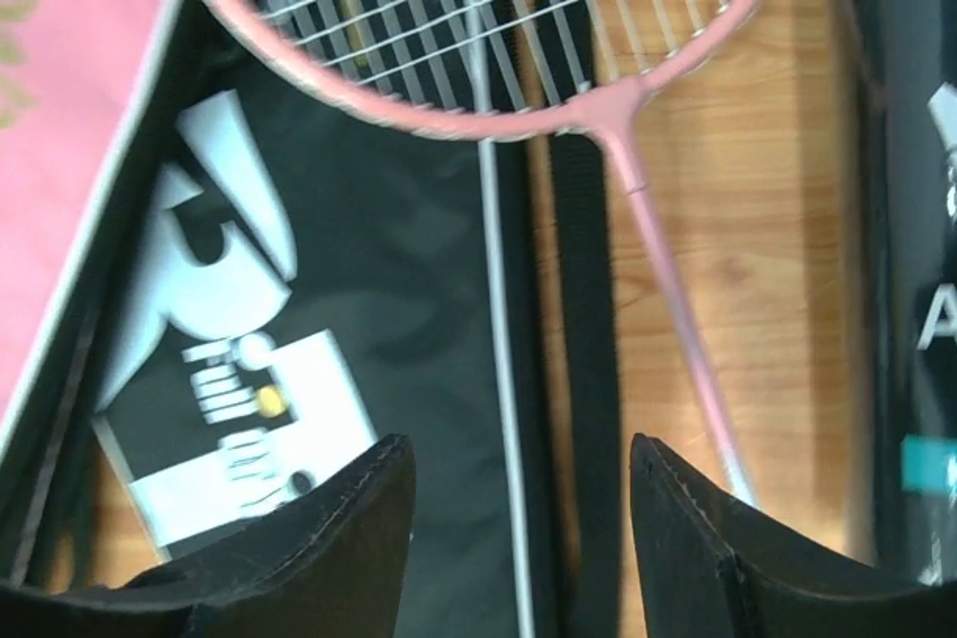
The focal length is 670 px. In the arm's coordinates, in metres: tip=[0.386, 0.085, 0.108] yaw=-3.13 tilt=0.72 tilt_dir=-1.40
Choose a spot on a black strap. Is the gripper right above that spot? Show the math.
Black strap: at (576, 157)
Where the gripper would land: (542, 384)
Offset right in the image: about 0.012 m
Offset up in the image: about 0.076 m
Image right, in the arm's axes = (cos(yaw), sin(yaw)) = (cos(-3.13), sin(-3.13)) = (-1.000, -0.012)
Image up, in the arm's axes = (-sin(yaw), cos(yaw)) = (0.012, -1.000)
Move = offset right * image right + offset up * image up = 0.012 * (-1.000, -0.012) + 0.076 * (0.012, -1.000) = (-0.011, -0.076) m
Target = tip + move = (0.386, 0.085) + (-0.011, -0.076) = (0.375, 0.009) m
Length of the move = sqrt((-0.011)^2 + (-0.076)^2) = 0.077 m
Lined up (within 0.02 m)? 0.077 >= 0.02, so no
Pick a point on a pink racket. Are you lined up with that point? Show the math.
Pink racket: at (388, 58)
Where the gripper would land: (542, 384)
Offset right in the image: about -0.048 m
Offset up in the image: about 0.108 m
Image right, in the arm's axes = (cos(yaw), sin(yaw)) = (cos(-3.13), sin(-3.13)) = (-1.000, -0.012)
Image up, in the arm's axes = (-sin(yaw), cos(yaw)) = (0.012, -1.000)
Move = offset right * image right + offset up * image up = -0.048 * (-1.000, -0.012) + 0.108 * (0.012, -1.000) = (0.049, -0.107) m
Target = tip + move = (0.386, 0.085) + (0.049, -0.107) = (0.435, -0.022) m
Length of the move = sqrt(0.049^2 + (-0.107)^2) = 0.118 m
Lined up (within 0.02 m)? 0.118 >= 0.02, so no
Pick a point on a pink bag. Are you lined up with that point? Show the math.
Pink bag: at (10, 82)
Where the gripper would land: (542, 384)
Offset right in the image: about -0.164 m
Offset up in the image: about 0.101 m
Image right, in the arm's axes = (cos(yaw), sin(yaw)) = (cos(-3.13), sin(-3.13)) = (-1.000, -0.012)
Image up, in the arm's axes = (-sin(yaw), cos(yaw)) = (0.012, -1.000)
Move = offset right * image right + offset up * image up = -0.164 * (-1.000, -0.012) + 0.101 * (0.012, -1.000) = (0.165, -0.099) m
Target = tip + move = (0.386, 0.085) + (0.165, -0.099) = (0.551, -0.014) m
Length of the move = sqrt(0.165^2 + (-0.099)^2) = 0.192 m
Lined up (within 0.02 m)? 0.192 >= 0.02, so no
